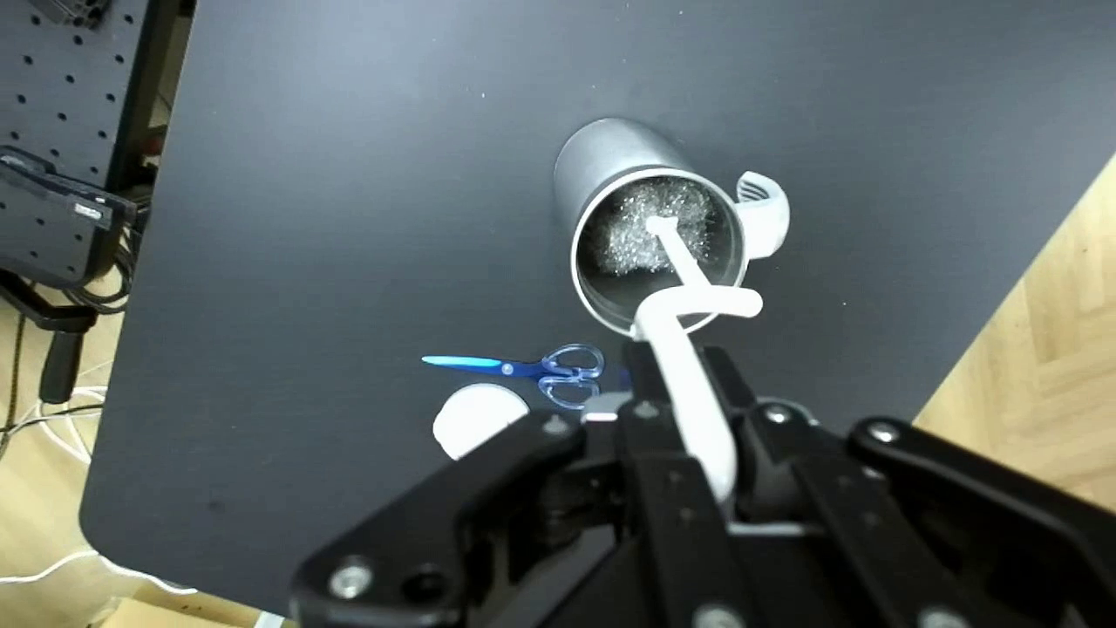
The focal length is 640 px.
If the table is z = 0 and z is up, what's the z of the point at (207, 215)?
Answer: Approx. 0.0 cm.
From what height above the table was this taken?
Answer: Approx. 52.3 cm.
